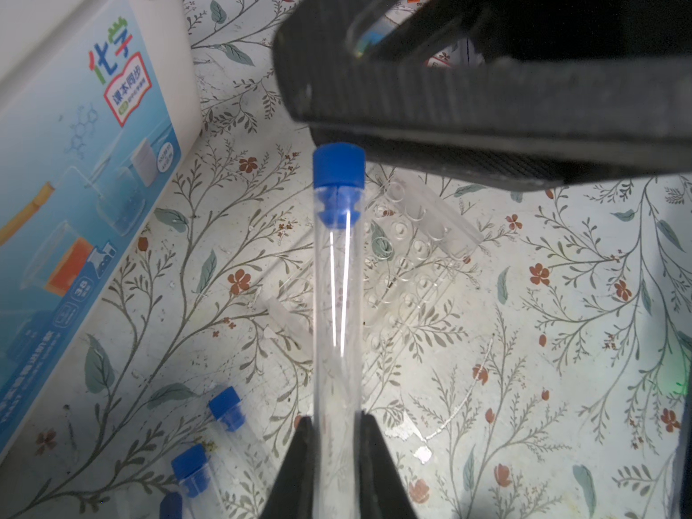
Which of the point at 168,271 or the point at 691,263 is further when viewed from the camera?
the point at 691,263

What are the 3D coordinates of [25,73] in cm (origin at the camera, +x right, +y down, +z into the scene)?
(-10.3, -5.6, 9.2)

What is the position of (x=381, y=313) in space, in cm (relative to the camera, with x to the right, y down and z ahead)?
(2.4, 3.6, 21.3)

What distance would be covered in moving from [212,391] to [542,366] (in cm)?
22.9

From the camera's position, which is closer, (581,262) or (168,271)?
(168,271)

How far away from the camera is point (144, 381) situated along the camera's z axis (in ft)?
0.560

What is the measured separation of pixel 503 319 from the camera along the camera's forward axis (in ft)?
0.760

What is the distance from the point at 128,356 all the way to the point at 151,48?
0.157m

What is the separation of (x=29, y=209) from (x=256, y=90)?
0.654 feet

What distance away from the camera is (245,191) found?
8.89 inches

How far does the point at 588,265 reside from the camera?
266 mm

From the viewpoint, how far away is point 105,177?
141mm

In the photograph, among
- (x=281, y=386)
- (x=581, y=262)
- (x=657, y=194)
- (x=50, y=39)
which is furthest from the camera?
(x=657, y=194)

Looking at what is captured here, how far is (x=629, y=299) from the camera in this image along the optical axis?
0.860 feet

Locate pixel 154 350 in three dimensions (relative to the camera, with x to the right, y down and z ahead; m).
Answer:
(-0.117, 0.052, 0.177)

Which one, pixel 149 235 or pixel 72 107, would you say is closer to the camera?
pixel 72 107

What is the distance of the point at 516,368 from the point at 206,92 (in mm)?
318

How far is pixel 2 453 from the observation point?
0.451 ft

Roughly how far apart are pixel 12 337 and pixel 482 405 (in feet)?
0.835

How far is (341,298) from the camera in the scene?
0.276 feet

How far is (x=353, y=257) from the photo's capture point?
8.5 cm

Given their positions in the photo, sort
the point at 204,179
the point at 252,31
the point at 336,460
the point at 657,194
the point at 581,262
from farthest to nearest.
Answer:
the point at 657,194, the point at 252,31, the point at 581,262, the point at 204,179, the point at 336,460

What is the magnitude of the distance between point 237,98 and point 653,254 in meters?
0.397
